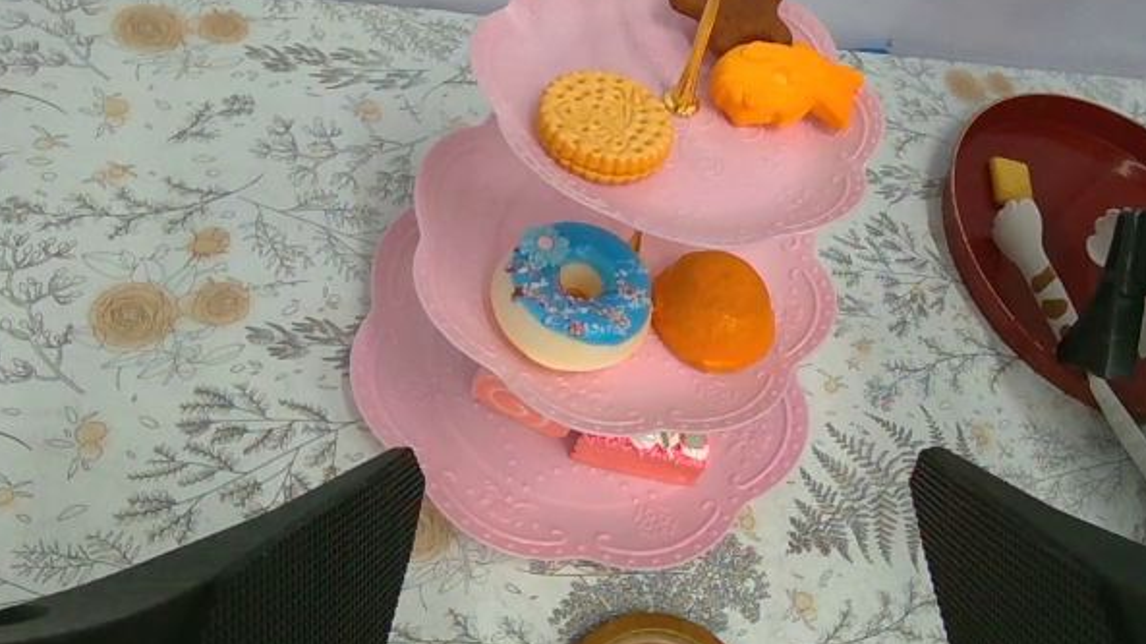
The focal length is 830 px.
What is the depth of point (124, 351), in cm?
41.6
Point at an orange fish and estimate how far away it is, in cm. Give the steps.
Position in the image: (777, 82)
Endpoints: (712, 82), (859, 87)
Size in the image = sqrt((859 - 712)**2 + (87 - 82)**2) = 147 px
Real size ~ 5.9 cm
Depth = focal length * real size / size in the image = 830 * 5.9 / 147 = 33.3 cm
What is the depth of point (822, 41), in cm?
34.3
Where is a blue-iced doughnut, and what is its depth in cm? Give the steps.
Position in the image: (573, 275)
Endpoints: (491, 296), (650, 296)
Size in the image = 650 - 491 = 159 px
Real size ~ 6.6 cm
Depth = focal length * real size / size in the image = 830 * 6.6 / 159 = 34.5 cm
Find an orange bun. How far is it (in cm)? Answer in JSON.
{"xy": [710, 294], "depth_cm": 37.6}
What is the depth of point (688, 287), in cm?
37.8
